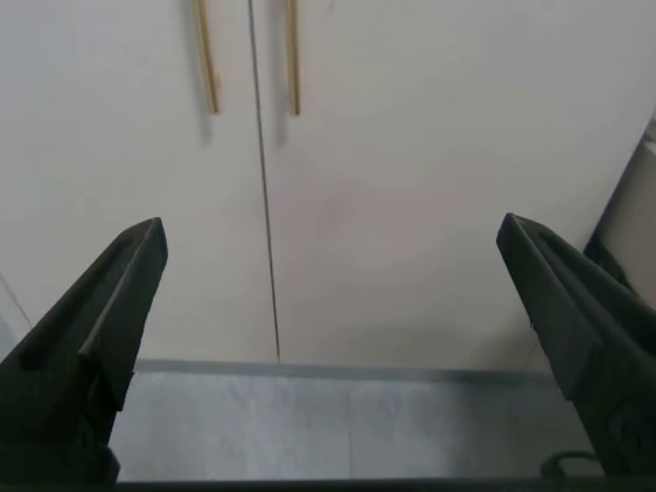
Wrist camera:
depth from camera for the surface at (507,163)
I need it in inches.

Looks like 19.6 inches.

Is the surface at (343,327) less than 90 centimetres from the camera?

yes

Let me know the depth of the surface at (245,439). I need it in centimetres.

The depth is 74.5 centimetres.

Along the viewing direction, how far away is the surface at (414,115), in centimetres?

The depth is 46.0 centimetres.

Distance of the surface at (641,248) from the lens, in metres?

I'd estimate 0.510 metres.

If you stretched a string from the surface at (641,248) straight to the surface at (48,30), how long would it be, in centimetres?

Just about 63.7 centimetres.

